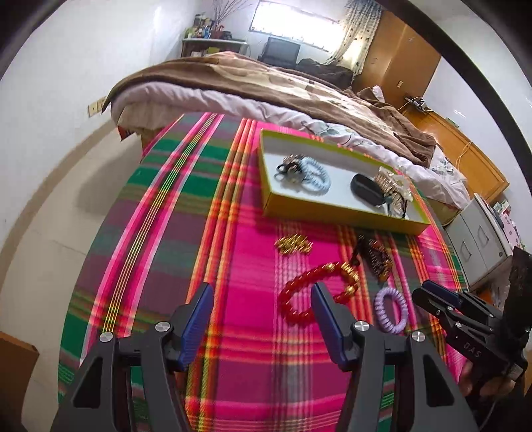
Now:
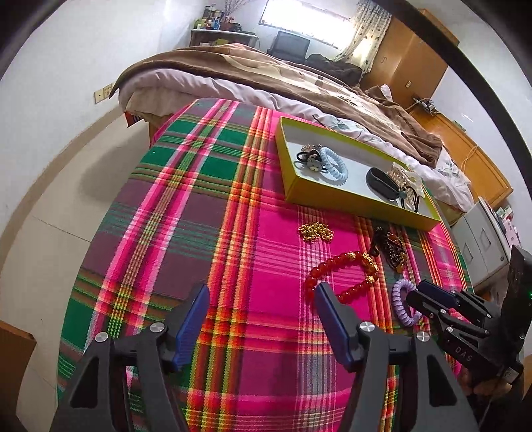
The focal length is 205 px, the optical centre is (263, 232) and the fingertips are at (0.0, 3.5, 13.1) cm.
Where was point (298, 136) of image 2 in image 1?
[280, 148]
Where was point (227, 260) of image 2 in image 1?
[205, 276]
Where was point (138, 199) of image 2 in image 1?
[124, 220]
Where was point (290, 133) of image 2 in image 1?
[271, 145]
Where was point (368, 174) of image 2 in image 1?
[352, 181]
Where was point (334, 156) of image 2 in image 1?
[316, 165]
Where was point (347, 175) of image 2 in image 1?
[330, 184]
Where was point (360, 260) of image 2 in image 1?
[340, 270]
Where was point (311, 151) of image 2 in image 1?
[290, 163]
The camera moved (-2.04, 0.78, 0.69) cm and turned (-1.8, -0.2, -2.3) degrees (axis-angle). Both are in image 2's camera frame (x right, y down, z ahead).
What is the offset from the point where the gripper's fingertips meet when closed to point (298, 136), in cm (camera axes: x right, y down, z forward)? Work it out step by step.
In image 1: (280, 148)
Lens distortion: too large to triangulate
Depth by eye ≈ 29.0 cm
Right of the camera ≈ 5.3 cm
Down from the camera ≈ -14.8 cm
From the fingertips = (right, down, depth) − fingertips = (5.3, -14.8, 29.0) − (0.0, 3.5, 13.1) = (5.3, -18.3, 15.9) cm
Between the fingers? no
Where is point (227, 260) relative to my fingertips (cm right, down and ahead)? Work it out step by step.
In image 1: (205, 276)
Lens distortion: too large to triangulate
Depth by eye ≈ 15.3 cm
Right of the camera = (x − centre x) × depth / focal length = (227 − 263) × 15.3 / 205 = -2.7 cm
Down from the camera = (y − centre y) × depth / focal length = (260 − 232) × 15.3 / 205 = 2.1 cm
From the fingertips = (right, down, depth) − fingertips = (-2.7, 2.1, 15.3) − (0.0, 3.5, 13.1) = (-2.7, -1.4, 2.2) cm
Between the fingers? no
